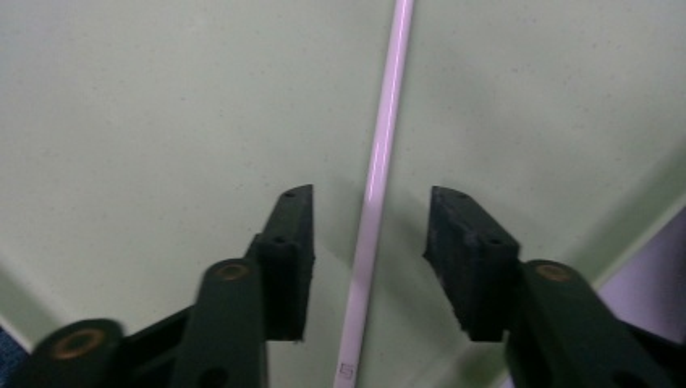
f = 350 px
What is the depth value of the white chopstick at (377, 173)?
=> About 117 millimetres.
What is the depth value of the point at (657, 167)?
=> About 106 millimetres.
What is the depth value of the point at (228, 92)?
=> About 122 millimetres.
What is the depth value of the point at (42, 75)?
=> About 130 millimetres.
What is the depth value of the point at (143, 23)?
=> About 125 millimetres.
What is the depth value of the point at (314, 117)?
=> About 119 millimetres.
